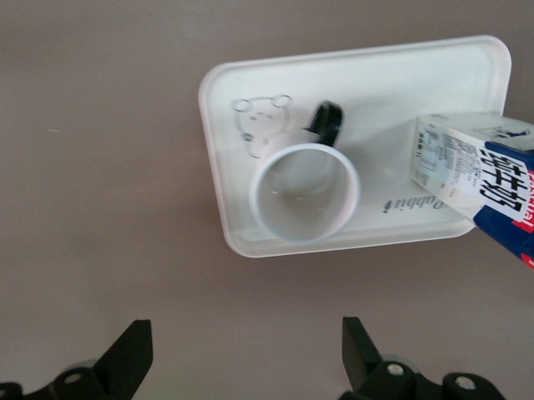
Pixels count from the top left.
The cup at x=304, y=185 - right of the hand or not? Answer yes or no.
yes

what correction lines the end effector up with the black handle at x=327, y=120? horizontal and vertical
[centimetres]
Shift 5.9 cm to the right and 12.3 cm up.

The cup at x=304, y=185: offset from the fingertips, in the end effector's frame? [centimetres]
The hand-frame displacement from the fingertips to the cup at x=304, y=185 is 5.0 cm to the right, 6.5 cm up and 21.2 cm forward.

